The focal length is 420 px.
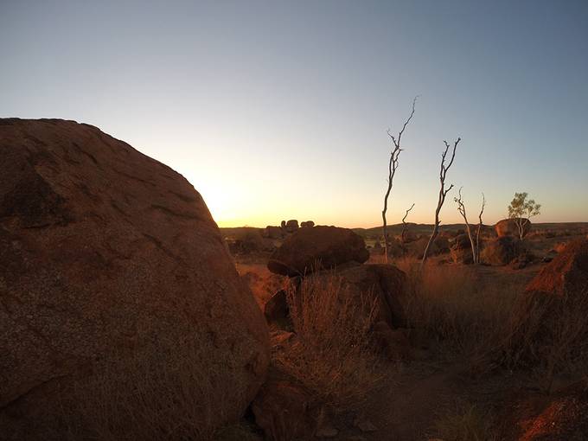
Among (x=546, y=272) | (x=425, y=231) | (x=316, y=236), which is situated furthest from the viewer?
(x=425, y=231)

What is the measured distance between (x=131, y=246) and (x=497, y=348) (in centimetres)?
444

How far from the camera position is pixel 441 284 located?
8.33 m

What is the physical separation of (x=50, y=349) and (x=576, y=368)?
16.1 ft

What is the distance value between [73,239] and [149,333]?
902 millimetres

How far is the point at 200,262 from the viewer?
378 cm

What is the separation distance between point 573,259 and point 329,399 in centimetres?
358

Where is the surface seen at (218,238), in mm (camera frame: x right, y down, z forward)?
(-782, 183, 4316)

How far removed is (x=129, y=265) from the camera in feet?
10.9

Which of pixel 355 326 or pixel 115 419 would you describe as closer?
pixel 115 419

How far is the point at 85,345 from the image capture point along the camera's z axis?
114 inches

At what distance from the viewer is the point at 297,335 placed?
524 cm

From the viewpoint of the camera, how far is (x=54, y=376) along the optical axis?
9.16ft

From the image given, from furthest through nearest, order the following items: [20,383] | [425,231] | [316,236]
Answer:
1. [425,231]
2. [316,236]
3. [20,383]

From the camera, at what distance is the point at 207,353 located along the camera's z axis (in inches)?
131

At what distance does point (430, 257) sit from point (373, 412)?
16985 millimetres

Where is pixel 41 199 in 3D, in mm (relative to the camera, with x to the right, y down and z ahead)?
(-1875, -157, 3096)

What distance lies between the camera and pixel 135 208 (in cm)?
380

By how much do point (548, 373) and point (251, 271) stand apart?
9.29 m

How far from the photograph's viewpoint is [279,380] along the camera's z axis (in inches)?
156

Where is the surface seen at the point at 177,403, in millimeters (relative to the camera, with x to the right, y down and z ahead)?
(-825, 1297, 2961)

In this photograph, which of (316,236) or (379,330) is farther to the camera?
(316,236)

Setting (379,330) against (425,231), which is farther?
(425,231)
